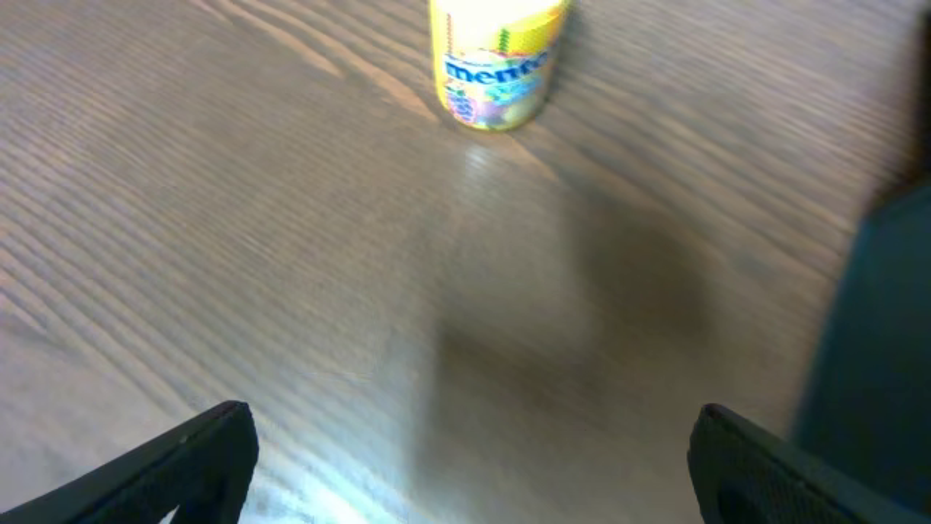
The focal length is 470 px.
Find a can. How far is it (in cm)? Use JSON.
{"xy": [496, 35], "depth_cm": 18.3}
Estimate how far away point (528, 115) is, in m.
0.245
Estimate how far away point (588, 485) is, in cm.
19.4
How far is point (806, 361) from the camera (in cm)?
21.3
